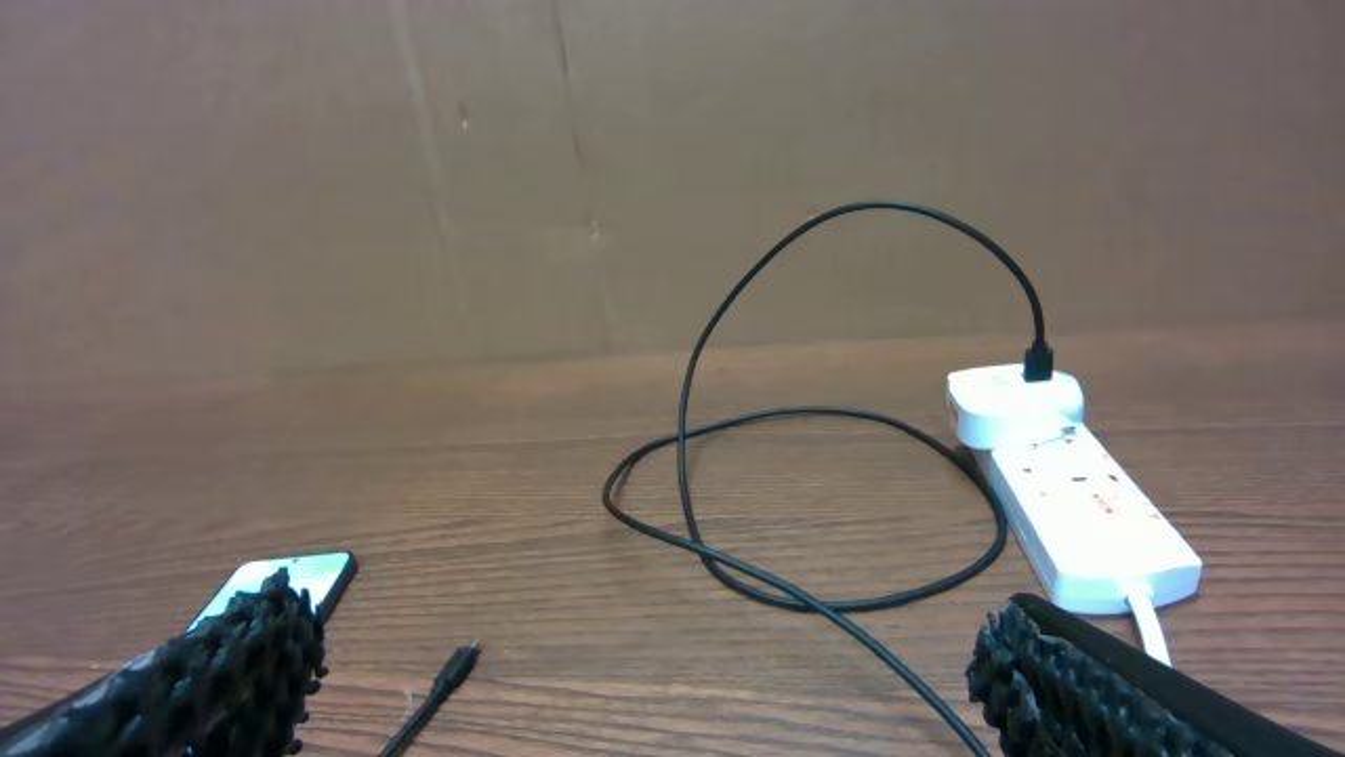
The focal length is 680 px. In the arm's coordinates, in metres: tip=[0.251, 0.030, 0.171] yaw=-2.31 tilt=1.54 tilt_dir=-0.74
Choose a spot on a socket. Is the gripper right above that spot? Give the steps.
Socket: at (1072, 499)
Where the gripper would land: below the image
Error right in the image: about 0.186 m
Error up in the image: about 0.209 m
Image right, in the arm's axes = (cos(yaw), sin(yaw)) = (cos(-2.31), sin(-2.31)) = (-0.674, -0.739)
Image up, in the arm's axes = (-sin(yaw), cos(yaw)) = (0.739, -0.674)
Move = error right * image right + error up * image up = 0.186 * (-0.674, -0.739) + 0.209 * (0.739, -0.674) = (0.029, -0.278) m
Goal = tip + move = (0.251, 0.030) + (0.029, -0.278) = (0.280, -0.248) m
Distance to move = sqrt(0.029^2 + (-0.278)^2) = 0.280 m
Lined up (within 0.02 m)? 0.280 >= 0.02, so no
